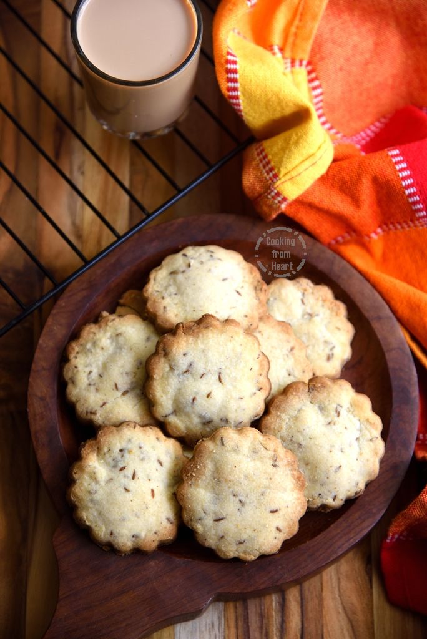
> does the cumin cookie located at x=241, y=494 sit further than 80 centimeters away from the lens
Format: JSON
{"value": false}
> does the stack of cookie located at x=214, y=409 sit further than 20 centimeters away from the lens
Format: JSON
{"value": true}
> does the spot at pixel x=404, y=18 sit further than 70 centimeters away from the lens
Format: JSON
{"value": false}
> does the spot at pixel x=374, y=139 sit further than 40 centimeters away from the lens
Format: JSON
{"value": true}
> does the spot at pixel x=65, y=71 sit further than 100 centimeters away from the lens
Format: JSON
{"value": false}
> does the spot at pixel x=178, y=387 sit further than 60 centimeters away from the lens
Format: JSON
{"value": false}
